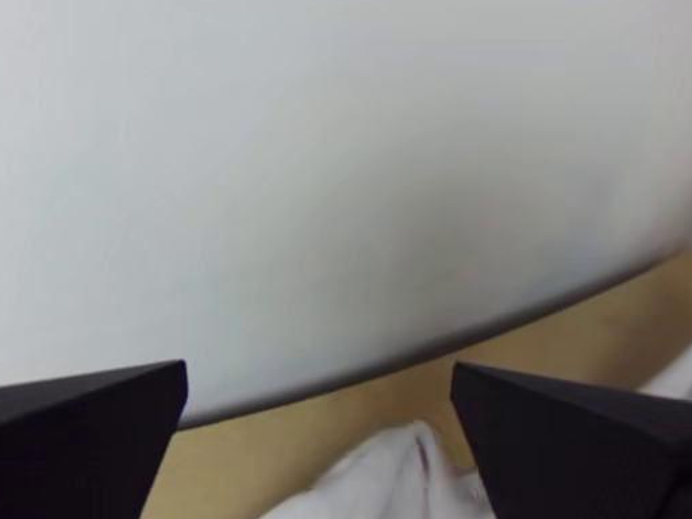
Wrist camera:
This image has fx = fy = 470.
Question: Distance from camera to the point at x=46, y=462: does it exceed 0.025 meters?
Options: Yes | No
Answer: Yes

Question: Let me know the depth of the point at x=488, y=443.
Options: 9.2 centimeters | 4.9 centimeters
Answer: 9.2 centimeters

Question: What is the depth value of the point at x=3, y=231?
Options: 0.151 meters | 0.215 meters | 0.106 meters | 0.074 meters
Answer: 0.215 meters

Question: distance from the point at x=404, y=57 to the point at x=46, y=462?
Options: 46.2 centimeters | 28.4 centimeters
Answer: 28.4 centimeters

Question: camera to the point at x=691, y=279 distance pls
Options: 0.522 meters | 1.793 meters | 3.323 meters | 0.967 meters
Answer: 0.522 meters

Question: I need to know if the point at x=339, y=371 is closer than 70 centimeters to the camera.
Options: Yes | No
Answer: Yes

